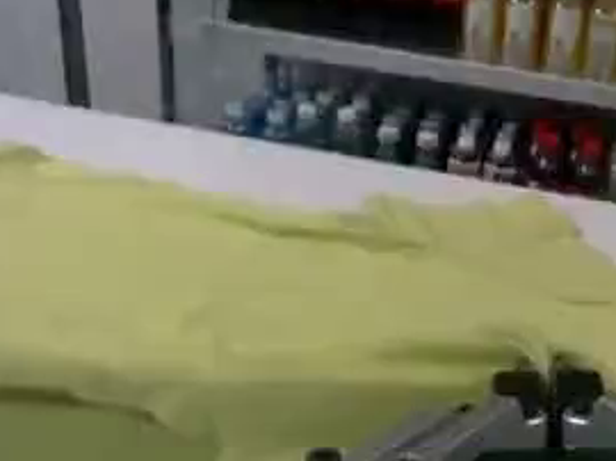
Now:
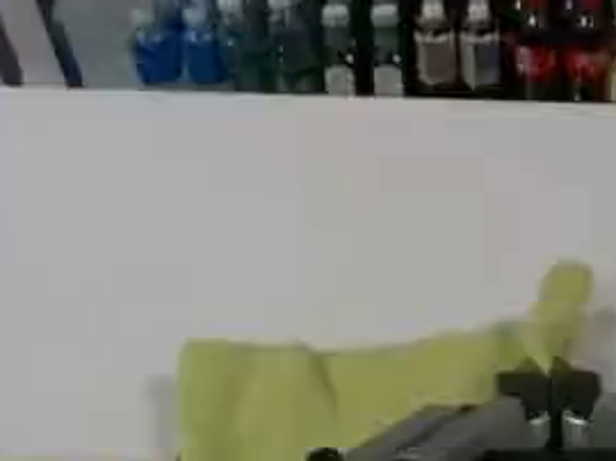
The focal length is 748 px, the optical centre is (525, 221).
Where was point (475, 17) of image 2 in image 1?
[499, 153]
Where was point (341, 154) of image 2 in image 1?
[435, 201]
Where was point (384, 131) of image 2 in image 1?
[460, 194]
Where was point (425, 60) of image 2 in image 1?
hidden
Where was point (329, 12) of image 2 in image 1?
[383, 131]
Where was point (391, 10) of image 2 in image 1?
[433, 137]
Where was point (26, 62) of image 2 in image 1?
hidden
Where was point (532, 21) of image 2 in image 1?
[544, 163]
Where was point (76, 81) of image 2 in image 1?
hidden
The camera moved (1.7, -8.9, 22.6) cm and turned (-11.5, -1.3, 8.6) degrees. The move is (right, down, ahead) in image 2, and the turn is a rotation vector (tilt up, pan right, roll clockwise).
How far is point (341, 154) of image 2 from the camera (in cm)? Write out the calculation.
Same point in image 1: (435, 201)
Lens distortion: small
With the camera's turn undone = (435, 201) rotated by (11.5, 1.3, -8.6) degrees = (437, 62)
Disparity in x = 437 - 341 = 96 px
Pixels from centre = 437 - 525 = -88 px
Depth = (focal length * move right - pixels from centre * move ahead) / disparity = (748 * 1.7 - (-88) * 22.6) / 96 = (1271.6 - (-1988.8)) / 96 = 3260.4 / 96 = 34.0 cm
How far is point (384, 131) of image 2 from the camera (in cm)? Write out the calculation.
Same point in image 1: (460, 194)
Lens distortion: small
With the camera's turn undone = (460, 194) rotated by (11.5, 1.3, -8.6) degrees = (461, 50)
Disparity in y = 50 - 131 = -81 px
Pixels from centre = 50 - 221 = -171 px
Depth = (focal length * move down - pixels from centre * move ahead) / disparity = (748 * (-8.9) - (-171) * 22.6) / (-81) = (-6657.2 - (-3864.6)) / (-81) = -2792.6 / (-81) = 34.5 cm
